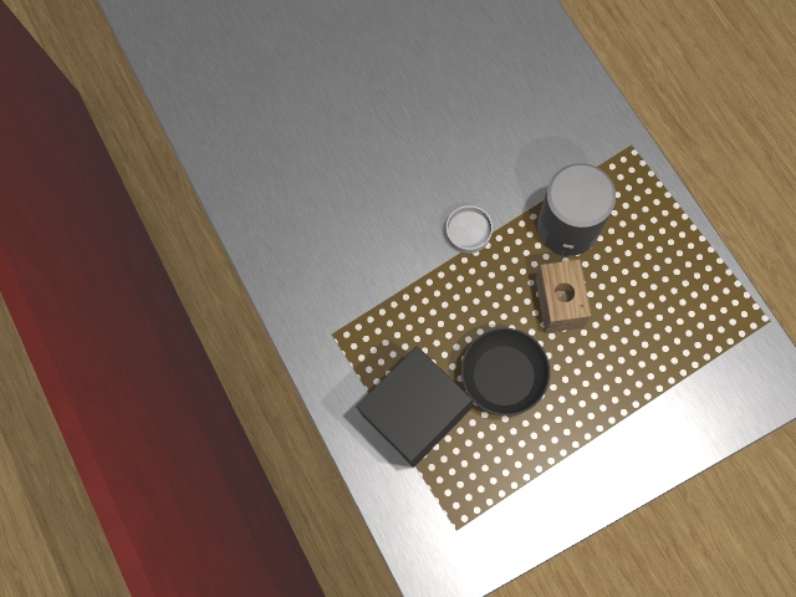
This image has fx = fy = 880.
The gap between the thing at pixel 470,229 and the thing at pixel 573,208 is 54 millimetres.
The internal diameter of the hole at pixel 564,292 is 23 millimetres.
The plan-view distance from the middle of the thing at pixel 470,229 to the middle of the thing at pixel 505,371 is 180 millimetres.
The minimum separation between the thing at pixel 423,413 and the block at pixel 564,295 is 125 millimetres.
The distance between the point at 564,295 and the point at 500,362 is 106 millimetres.
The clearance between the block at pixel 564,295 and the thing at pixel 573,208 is 20 millimetres.
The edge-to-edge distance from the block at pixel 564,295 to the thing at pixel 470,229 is 70 millimetres.
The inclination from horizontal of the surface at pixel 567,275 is 0 degrees.
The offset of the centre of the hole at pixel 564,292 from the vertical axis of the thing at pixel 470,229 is 138 millimetres.
